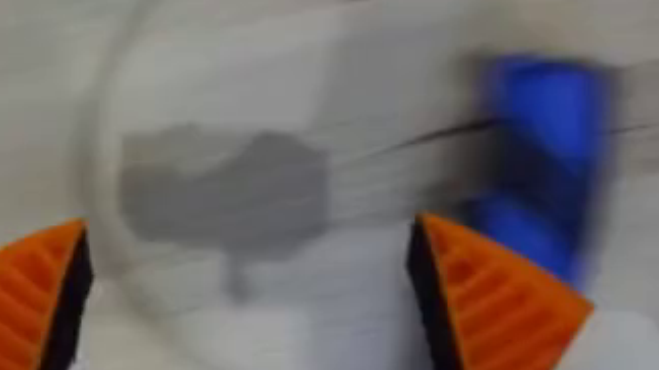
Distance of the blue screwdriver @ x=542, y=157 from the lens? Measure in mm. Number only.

285

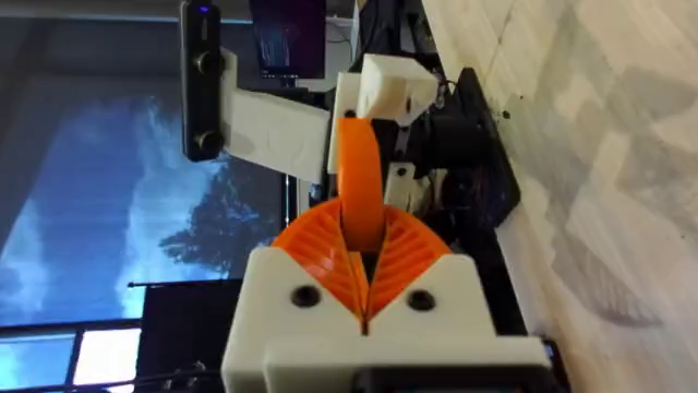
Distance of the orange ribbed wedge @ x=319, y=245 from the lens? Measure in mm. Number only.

142

